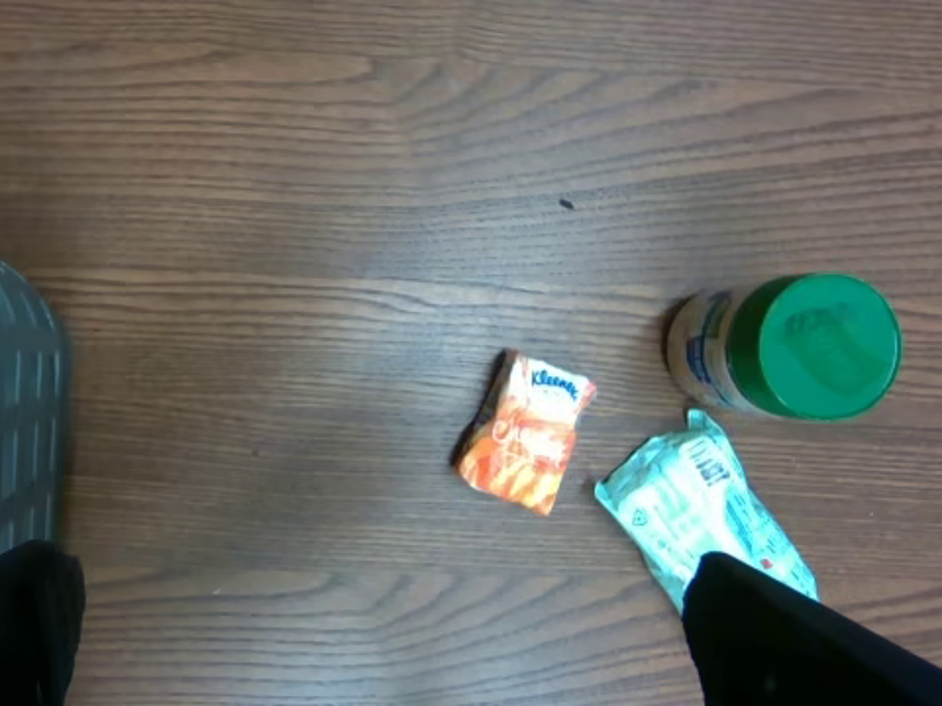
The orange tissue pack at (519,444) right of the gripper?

Yes

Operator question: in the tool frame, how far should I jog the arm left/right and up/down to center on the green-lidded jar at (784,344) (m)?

Right 0.177 m, down 0.045 m

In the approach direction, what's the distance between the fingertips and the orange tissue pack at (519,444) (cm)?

20.2 cm

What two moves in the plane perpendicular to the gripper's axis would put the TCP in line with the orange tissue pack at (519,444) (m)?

Right 0.072 m, down 0.112 m

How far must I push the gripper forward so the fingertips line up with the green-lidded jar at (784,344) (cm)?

18.0 cm

